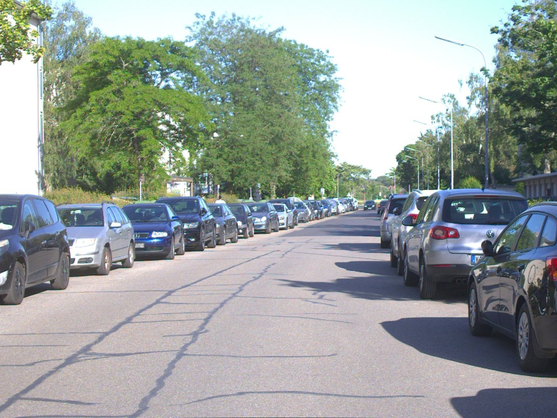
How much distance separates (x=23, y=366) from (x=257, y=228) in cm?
3677

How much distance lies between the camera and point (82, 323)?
590 inches

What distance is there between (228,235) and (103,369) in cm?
2863

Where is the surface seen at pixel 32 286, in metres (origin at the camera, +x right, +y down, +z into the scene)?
(-3.59, 1.13, 17.37)

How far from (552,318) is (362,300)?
27.0 feet

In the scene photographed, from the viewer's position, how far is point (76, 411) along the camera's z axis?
28.5 feet

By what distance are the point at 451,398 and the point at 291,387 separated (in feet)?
4.35

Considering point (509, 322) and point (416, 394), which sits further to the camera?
point (509, 322)

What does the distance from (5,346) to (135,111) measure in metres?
50.4

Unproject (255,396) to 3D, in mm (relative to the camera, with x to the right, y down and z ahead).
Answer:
(-183, 1453, 9298)

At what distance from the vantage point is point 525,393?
383 inches

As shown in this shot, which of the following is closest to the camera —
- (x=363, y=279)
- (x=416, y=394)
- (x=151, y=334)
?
(x=416, y=394)

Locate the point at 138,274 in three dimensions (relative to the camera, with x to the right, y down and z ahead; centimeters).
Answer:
(-289, 134, 2458)

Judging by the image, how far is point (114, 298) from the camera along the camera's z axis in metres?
18.7

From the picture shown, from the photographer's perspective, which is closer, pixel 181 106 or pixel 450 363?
pixel 450 363

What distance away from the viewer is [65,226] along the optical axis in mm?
19760

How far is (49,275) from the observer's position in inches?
713

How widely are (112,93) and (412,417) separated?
5622 cm

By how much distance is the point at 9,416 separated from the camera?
864 cm

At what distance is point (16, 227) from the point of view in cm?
1976

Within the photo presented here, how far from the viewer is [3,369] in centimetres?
1107

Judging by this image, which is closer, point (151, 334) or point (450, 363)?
point (450, 363)

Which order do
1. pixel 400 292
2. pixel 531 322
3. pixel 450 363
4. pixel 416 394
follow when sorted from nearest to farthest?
pixel 416 394
pixel 531 322
pixel 450 363
pixel 400 292
